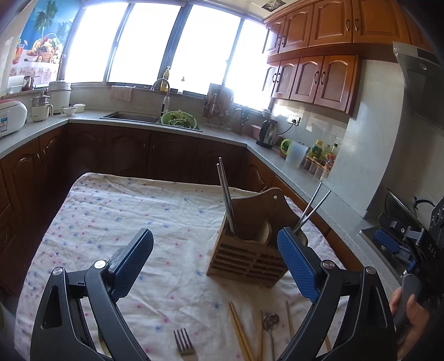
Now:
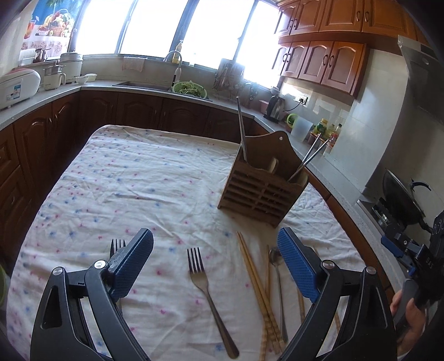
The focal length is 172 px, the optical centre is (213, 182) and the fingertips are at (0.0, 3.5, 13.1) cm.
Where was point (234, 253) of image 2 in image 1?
[225, 325]
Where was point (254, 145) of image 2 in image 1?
[242, 209]
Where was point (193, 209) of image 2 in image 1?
[179, 280]
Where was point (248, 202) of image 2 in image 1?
[238, 270]
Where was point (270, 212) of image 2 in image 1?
[264, 276]
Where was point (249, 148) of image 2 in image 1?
[237, 214]
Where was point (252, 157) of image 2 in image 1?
[242, 221]
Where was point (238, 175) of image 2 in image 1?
[226, 248]
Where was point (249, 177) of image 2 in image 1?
[238, 249]
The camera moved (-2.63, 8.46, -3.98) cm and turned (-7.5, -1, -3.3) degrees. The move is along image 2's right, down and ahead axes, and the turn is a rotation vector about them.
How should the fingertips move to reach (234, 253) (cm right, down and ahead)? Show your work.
Same point in image 1: (225, 325)
Lens distortion: too large to triangulate
Depth ≈ 27.6 cm
Right of the camera ≈ 3.7 cm
Down from the camera ≈ 12.2 cm
From the fingertips = (right, down, depth) - fingertips = (3.7, 12.2, 27.6) - (0.0, 3.5, 13.1) = (3.7, 8.7, 14.5) cm
Between the fingers? no
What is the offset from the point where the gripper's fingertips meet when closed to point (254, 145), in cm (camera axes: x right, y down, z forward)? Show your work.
Same point in image 1: (242, 209)
Lens distortion: small
Corrected for the turn = (242, 209) rotated by (7.5, 1, 3.3) degrees = (244, 188)
Disparity in y = 188 - 145 = 43 px
Pixels from centre = 188 - 182 = 6 px
Depth = (focal length · move down - pixels from centre · move ahead) / disparity = (172 · 8.46 - 6 · (-3.98)) / 43 = (1455.12 - (-23.88)) / 43 = 1479 / 43 = 34.4 cm
Right of the camera ≈ 8.4 cm
Down from the camera ≈ -7.7 cm
From the fingertips = (right, down, depth) - fingertips = (8.4, -7.7, 34.4) - (0.0, 3.5, 13.1) = (8.4, -11.2, 21.3) cm
Between the fingers? no
